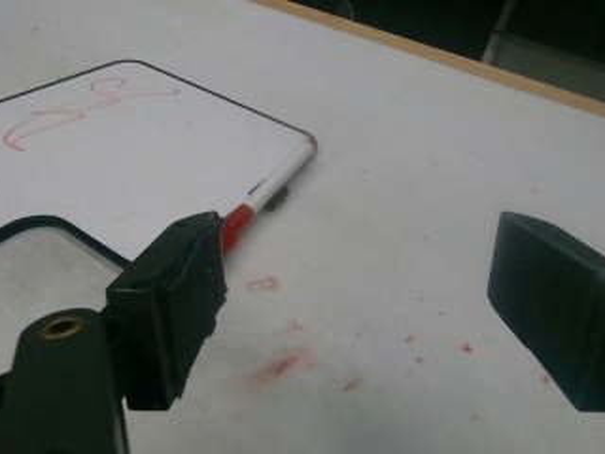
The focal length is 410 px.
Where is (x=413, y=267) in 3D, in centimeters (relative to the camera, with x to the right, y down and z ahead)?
(6.1, 2.2, 22.2)

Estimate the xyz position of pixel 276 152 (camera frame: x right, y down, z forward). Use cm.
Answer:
(-1.7, -5.1, 28.1)

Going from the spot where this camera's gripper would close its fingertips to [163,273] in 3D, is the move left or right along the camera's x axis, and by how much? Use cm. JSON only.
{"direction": "left", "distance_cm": 3.9}

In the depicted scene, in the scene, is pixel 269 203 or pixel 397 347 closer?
pixel 397 347

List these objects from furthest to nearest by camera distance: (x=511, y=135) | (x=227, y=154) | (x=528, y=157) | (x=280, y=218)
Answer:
(x=511, y=135) > (x=528, y=157) > (x=227, y=154) > (x=280, y=218)

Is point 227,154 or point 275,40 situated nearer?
point 227,154

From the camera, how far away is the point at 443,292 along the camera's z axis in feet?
0.693

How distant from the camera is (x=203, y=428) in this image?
0.512 feet

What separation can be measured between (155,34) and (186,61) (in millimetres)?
68

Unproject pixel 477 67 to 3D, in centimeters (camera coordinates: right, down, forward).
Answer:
(20.0, -18.2, 45.6)

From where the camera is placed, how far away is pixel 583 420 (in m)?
0.167

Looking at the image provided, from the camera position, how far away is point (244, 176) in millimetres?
259

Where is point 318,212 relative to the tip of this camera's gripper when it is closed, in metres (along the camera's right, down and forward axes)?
(-0.005, -0.015, 0.135)

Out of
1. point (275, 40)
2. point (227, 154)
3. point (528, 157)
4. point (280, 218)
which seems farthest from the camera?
point (275, 40)

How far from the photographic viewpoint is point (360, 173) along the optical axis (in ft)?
0.918

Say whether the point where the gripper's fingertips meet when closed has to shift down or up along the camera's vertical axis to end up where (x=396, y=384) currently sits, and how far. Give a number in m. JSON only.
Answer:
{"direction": "down", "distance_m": 0.061}

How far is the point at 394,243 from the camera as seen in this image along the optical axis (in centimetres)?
23.4

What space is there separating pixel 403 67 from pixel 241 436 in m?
0.378

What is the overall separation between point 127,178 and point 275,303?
12.3cm

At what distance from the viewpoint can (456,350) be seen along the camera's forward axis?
0.614 ft

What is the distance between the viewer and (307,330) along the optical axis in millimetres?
190

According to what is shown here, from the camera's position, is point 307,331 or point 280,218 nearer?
point 307,331

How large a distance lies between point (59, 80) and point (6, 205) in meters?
0.146

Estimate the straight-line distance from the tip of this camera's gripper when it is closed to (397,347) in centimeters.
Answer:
9.4

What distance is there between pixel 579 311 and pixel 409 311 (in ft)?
0.437

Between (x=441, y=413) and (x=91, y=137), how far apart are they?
0.262 metres

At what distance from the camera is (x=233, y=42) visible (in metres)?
0.419
